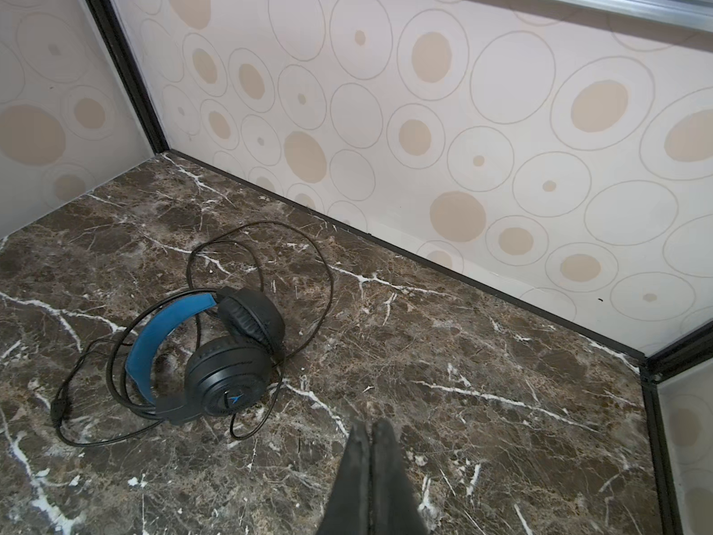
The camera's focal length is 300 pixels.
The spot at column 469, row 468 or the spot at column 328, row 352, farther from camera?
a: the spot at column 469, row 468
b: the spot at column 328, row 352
b
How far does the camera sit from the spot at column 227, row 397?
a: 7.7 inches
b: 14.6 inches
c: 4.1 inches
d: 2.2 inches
b
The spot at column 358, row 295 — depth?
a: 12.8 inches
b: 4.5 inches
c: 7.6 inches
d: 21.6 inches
d
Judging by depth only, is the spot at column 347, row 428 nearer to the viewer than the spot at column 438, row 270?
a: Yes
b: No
a
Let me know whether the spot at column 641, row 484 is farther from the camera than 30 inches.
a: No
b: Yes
a
